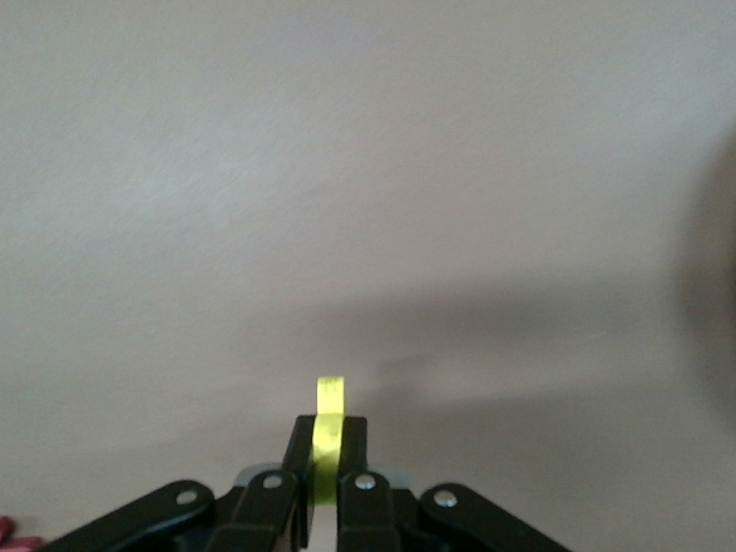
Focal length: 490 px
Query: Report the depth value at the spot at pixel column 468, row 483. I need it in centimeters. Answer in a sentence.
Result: In this image, the depth of the spot at pixel column 468, row 483 is roughly 22.4 cm.
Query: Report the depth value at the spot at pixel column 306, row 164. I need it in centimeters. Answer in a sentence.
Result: In this image, the depth of the spot at pixel column 306, row 164 is roughly 21.3 cm.
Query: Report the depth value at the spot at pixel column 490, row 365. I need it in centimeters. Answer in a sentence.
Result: In this image, the depth of the spot at pixel column 490, row 365 is roughly 22.1 cm.
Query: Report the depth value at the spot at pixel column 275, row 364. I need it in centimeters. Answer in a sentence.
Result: In this image, the depth of the spot at pixel column 275, row 364 is roughly 21.8 cm.
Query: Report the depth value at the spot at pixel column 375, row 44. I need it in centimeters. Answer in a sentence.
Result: In this image, the depth of the spot at pixel column 375, row 44 is roughly 21.0 cm.
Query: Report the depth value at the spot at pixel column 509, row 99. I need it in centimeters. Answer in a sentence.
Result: In this image, the depth of the spot at pixel column 509, row 99 is roughly 21.2 cm.
